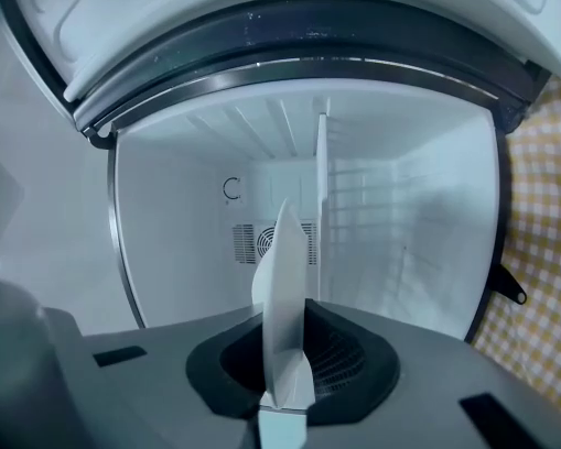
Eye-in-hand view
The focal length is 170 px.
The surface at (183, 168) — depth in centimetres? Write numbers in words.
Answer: twenty-five centimetres
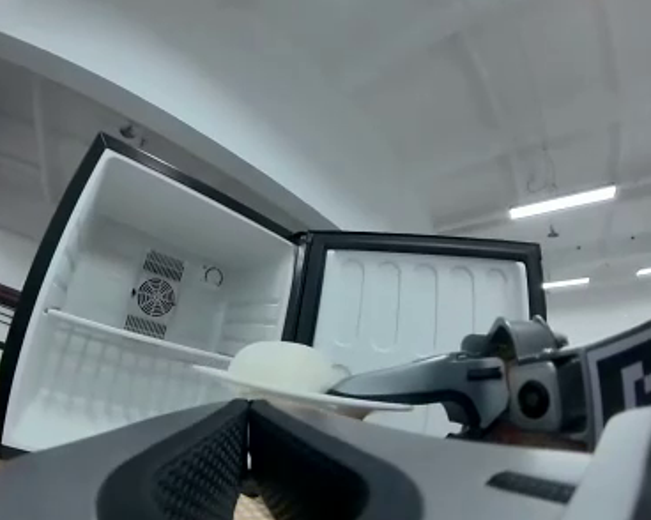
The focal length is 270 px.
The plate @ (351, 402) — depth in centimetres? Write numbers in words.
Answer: fourteen centimetres
